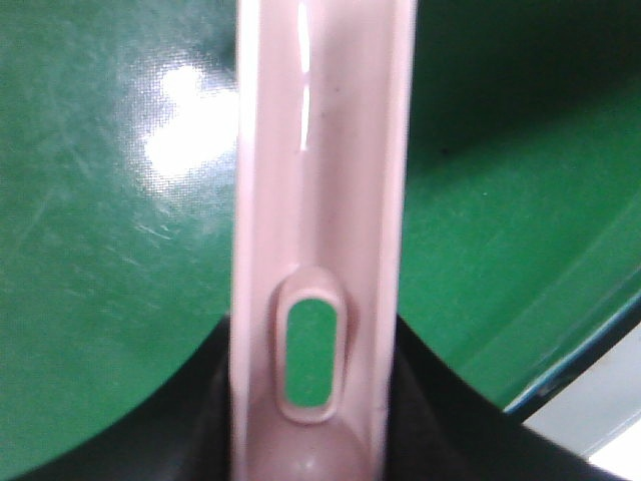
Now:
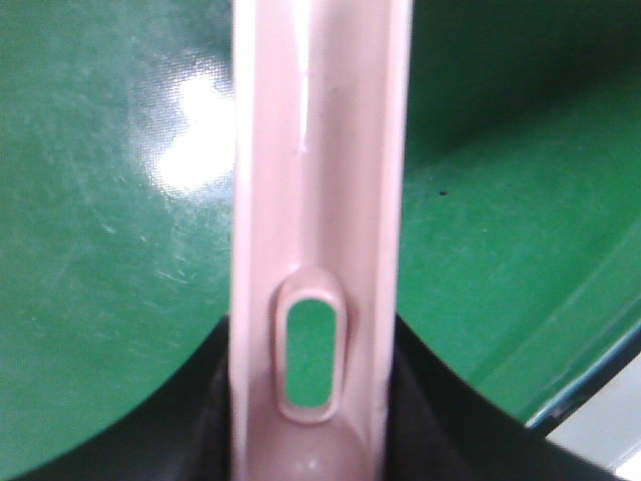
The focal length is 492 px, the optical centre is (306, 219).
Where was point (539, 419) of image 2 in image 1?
[526, 397]
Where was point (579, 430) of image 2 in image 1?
[567, 408]
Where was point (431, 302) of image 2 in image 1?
[424, 271]
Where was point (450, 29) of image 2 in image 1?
out of view
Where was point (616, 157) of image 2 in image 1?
[621, 124]
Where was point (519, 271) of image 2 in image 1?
[516, 241]
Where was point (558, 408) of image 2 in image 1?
[546, 387]
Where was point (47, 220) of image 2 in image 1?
[25, 168]
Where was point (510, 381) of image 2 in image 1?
[499, 357]
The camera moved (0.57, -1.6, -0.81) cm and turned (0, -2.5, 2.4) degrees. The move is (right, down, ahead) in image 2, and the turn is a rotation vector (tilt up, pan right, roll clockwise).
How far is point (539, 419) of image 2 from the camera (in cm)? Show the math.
In image 1: (526, 397)
Lens distortion: small
With the camera's turn undone = (526, 397) rotated by (0, 2.5, -2.4) degrees = (560, 391)
Disparity in y = 391 - 419 = -28 px
Pixels from centre = 391 - 219 = 172 px
Depth = (focal length * move down - pixels from centre * move ahead) / disparity = (492 * (-1.6) - 172 * (-0.81)) / (-28) = (-787.2 - (-139.32)) / (-28) = -647.88 / (-28) = 23.1 cm
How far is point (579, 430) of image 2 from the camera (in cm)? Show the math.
In image 1: (567, 408)
Lens distortion: small
With the camera's turn undone = (567, 408) rotated by (0, 2.5, -2.4) degrees = (603, 401)
Disparity in y = 401 - 430 = -29 px
Pixels from centre = 401 - 219 = 182 px
Depth = (focal length * move down - pixels from centre * move ahead) / disparity = (492 * (-1.6) - 182 * (-0.81)) / (-29) = (-787.2 - (-147.42)) / (-29) = -639.78 / (-29) = 22.1 cm
